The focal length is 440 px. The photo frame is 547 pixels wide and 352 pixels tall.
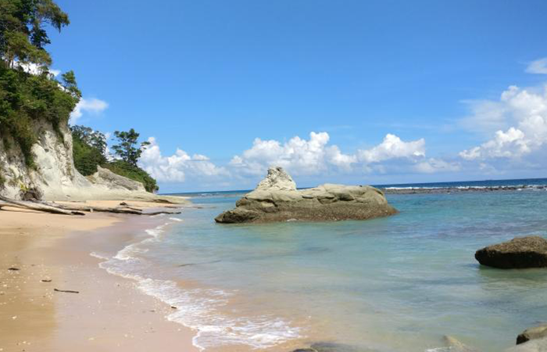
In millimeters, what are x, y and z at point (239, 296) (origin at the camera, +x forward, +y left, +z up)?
(7387, 575, -2028)

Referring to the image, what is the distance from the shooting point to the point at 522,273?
8.81 metres

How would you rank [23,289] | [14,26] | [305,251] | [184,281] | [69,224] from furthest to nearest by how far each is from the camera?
1. [14,26]
2. [69,224]
3. [305,251]
4. [184,281]
5. [23,289]

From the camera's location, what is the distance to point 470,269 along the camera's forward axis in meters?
9.35

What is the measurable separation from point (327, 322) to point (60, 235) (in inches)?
499

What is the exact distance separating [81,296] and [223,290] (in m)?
2.33

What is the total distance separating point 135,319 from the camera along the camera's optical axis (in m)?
5.71

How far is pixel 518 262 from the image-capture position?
30.3ft

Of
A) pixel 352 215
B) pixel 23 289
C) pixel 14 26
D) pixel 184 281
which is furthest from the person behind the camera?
pixel 14 26

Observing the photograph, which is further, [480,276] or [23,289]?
[480,276]

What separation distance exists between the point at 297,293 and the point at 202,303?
1.63 metres

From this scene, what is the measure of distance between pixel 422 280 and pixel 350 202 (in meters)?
15.4

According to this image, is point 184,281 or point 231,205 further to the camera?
point 231,205

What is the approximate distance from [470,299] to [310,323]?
2.90 metres

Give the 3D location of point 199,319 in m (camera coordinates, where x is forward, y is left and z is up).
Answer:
(5.95, 1.01, -1.95)

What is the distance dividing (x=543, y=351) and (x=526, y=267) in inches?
247

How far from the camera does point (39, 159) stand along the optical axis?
3466 centimetres

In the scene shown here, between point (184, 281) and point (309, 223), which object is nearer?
point (184, 281)

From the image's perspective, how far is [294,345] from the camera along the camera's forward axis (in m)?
4.93

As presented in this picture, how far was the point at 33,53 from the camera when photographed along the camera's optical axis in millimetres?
34562

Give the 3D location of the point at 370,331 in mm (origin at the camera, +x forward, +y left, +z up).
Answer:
(5418, -1197, -1923)

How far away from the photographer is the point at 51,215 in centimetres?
2180

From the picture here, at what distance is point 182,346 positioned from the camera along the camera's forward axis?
15.8 ft
